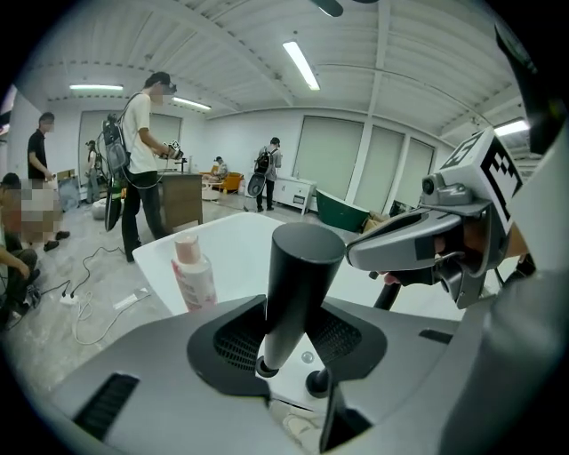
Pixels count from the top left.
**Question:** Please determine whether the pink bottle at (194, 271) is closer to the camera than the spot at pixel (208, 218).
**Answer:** yes

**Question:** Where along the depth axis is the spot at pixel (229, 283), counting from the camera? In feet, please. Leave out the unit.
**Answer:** 2.6

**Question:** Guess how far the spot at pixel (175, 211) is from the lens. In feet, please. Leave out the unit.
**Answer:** 3.9

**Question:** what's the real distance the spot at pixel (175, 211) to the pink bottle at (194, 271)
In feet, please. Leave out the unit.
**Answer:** 4.9

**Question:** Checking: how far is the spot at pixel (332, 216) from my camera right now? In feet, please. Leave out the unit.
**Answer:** 9.4

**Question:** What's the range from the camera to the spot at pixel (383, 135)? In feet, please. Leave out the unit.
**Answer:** 7.9

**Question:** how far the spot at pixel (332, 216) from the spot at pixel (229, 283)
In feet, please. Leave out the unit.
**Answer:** 8.5

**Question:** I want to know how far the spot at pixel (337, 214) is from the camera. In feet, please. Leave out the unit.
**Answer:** 9.2

